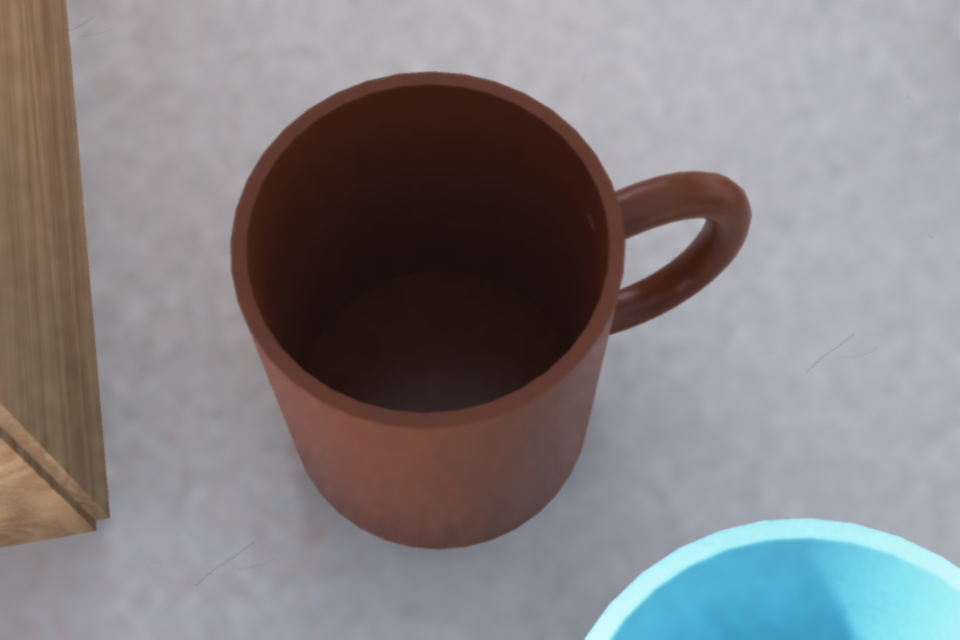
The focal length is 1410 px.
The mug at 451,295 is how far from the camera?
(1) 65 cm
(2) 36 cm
2
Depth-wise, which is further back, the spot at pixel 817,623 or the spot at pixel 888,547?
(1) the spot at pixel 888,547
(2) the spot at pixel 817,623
2
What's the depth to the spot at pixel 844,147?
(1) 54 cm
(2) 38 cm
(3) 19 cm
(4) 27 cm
2
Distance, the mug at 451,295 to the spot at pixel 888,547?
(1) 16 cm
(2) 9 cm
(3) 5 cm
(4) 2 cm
1
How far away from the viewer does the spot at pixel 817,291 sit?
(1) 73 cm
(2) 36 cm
2
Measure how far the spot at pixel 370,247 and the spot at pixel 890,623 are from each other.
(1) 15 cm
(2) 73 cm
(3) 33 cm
1
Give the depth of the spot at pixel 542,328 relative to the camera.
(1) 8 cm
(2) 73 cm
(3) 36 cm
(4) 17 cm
3
